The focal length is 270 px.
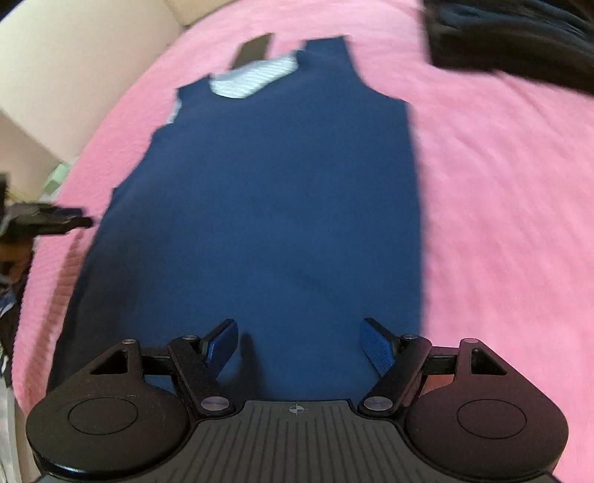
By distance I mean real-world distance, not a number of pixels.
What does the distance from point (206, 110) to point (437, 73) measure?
0.294 meters

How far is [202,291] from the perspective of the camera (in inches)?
7.85

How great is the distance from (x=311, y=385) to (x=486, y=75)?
32.1 centimetres

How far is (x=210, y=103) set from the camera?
33.4 cm

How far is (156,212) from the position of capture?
0.261 metres

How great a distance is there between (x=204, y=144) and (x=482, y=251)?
11.37 inches

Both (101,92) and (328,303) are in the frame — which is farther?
(101,92)

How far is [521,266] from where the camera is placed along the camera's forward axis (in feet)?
0.388

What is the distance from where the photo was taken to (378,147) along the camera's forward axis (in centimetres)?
19.4

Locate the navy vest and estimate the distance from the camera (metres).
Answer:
(274,207), 0.206 metres

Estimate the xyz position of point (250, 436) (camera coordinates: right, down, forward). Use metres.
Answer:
(-0.009, 0.037, 0.045)

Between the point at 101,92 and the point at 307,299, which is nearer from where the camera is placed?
the point at 307,299

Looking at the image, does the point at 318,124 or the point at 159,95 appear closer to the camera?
the point at 318,124

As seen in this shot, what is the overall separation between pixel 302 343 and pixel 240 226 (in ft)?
0.343

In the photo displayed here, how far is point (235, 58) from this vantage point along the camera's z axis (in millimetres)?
408

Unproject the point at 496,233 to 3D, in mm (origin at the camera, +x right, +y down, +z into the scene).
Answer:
(125, -11, 133)

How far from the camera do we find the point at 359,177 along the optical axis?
189mm

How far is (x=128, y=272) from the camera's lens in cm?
24.5
